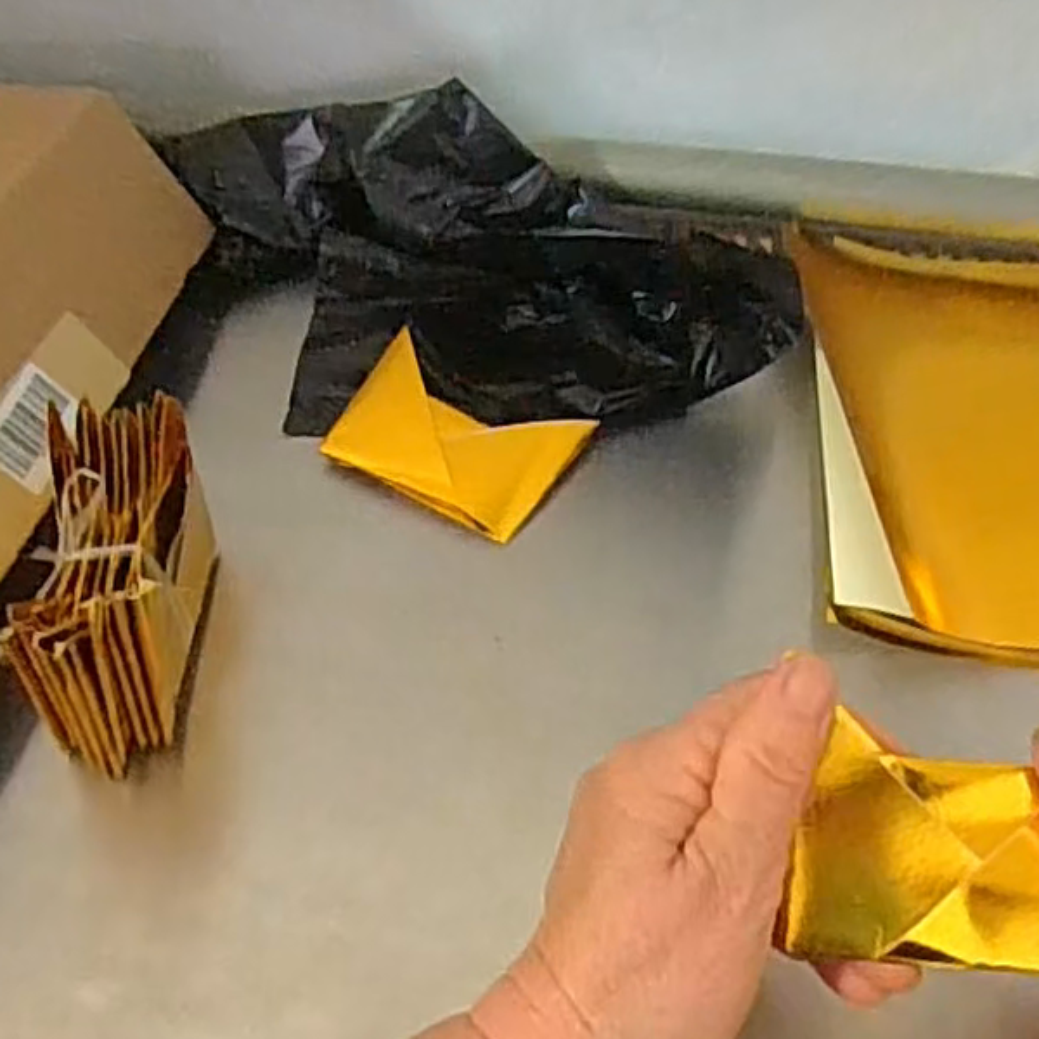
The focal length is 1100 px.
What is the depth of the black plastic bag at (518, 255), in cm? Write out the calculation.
Endpoints: (211, 263), (763, 255)
True size ≈ 26.8 cm
Size in pixels = sqrt((763 - 211)^2 + (263 - 255)^2) = 552 px
Depth = focal length * true size / size in pixels = 1100 * 26.8 / 552 = 53.4 cm
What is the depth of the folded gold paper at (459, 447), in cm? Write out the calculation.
Endpoints: (360, 388), (555, 485)
True size ≈ 9.6 cm
Size in pixels = sqrt((555 - 360)^2 + (485 - 388)^2) = 218 px
Depth = focal length * true size / size in pixels = 1100 * 9.6 / 218 = 48.4 cm
